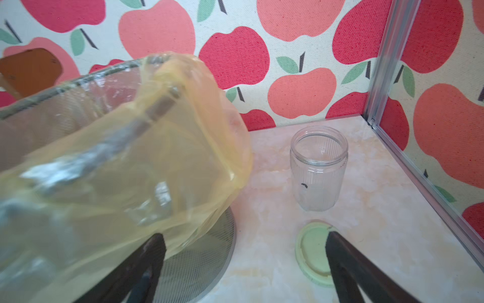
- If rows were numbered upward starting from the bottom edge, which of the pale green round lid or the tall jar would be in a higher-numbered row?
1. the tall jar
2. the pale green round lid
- 1
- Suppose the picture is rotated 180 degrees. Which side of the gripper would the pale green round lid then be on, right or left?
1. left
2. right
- 1
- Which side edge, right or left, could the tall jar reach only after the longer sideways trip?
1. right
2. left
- 2
